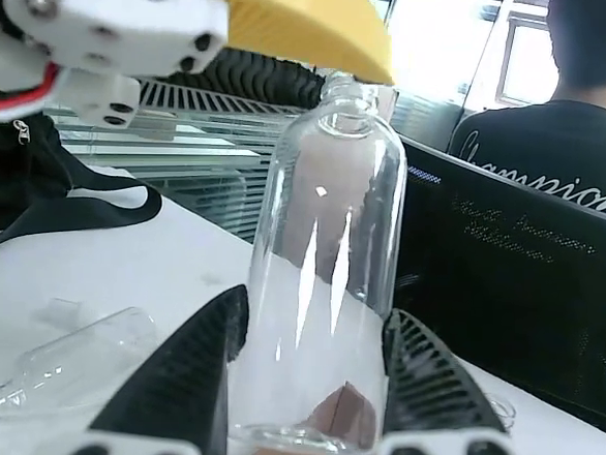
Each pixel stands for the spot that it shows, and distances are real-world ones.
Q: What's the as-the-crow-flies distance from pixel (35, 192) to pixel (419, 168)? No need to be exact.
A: Looks like 19 inches.
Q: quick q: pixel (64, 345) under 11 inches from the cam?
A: nope
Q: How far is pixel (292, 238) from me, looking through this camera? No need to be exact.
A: Maybe 5 inches.
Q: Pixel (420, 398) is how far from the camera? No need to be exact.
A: Close to 4 inches.
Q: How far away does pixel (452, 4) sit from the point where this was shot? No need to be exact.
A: 77 inches, roughly.
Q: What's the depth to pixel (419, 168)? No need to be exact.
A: Around 25 inches.
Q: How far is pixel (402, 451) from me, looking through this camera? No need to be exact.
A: That's 3 inches.
